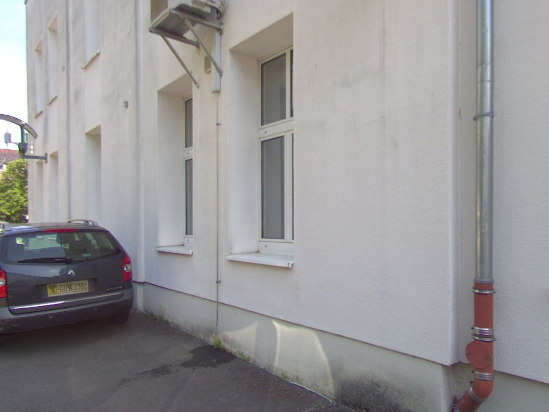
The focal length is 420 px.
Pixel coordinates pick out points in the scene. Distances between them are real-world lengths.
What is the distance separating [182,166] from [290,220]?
8.97 feet

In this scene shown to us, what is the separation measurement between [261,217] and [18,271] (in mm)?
2651

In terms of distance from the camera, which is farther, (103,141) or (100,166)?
(100,166)

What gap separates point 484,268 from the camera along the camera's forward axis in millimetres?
2561

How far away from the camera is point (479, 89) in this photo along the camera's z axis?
2634mm

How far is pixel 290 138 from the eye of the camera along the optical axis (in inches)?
179

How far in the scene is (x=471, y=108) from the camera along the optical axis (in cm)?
271

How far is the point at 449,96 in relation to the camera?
104 inches

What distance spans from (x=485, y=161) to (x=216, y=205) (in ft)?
9.96

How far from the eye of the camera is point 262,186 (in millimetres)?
4985

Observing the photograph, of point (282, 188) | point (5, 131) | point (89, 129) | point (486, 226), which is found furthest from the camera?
point (5, 131)

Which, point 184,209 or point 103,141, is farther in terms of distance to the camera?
point 103,141

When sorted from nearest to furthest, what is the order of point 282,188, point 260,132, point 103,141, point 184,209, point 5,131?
1. point 282,188
2. point 260,132
3. point 184,209
4. point 103,141
5. point 5,131

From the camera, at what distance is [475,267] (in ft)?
8.56

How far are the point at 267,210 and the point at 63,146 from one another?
300 inches

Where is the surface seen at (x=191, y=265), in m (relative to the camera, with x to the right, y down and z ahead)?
(-1.03, 0.73, 5.43)

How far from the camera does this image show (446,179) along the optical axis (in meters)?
2.67

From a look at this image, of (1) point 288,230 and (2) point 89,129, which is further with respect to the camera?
(2) point 89,129

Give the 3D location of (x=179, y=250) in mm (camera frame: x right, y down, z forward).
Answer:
(-1425, 660, 6564)

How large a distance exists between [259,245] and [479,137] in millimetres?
2914

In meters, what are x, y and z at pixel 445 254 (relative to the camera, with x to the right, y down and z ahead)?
(1.10, 0.30, 2.62)

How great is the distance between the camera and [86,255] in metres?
5.32

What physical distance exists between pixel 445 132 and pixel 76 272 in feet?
14.3
